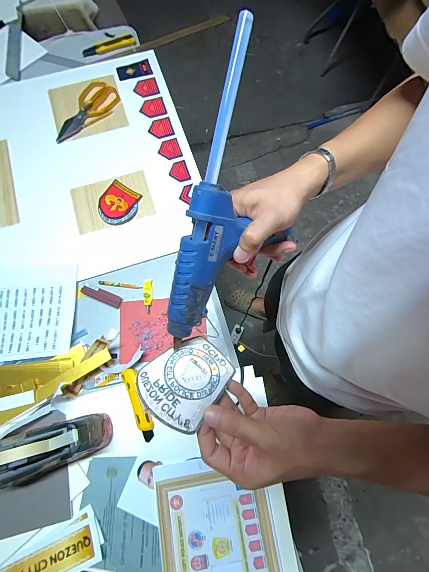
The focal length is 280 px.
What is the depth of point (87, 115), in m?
0.770
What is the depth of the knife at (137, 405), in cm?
56.7
